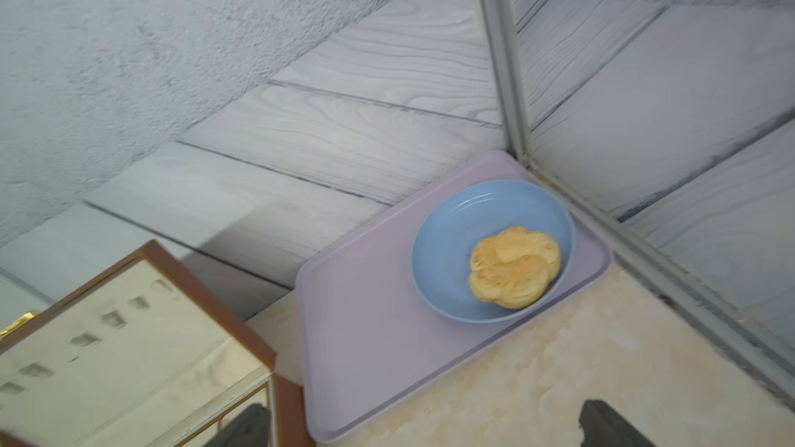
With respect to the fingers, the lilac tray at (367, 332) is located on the left.
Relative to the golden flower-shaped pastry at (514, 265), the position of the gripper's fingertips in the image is lower.
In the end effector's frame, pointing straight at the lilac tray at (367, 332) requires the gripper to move down.
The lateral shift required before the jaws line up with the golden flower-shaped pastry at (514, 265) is 94 millimetres to the right.
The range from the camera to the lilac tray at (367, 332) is 394 millimetres.
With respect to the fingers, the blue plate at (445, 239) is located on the right.
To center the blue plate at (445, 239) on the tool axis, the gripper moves 27 millimetres to the right and 118 millimetres down.
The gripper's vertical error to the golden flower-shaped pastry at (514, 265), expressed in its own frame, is 96 millimetres down.
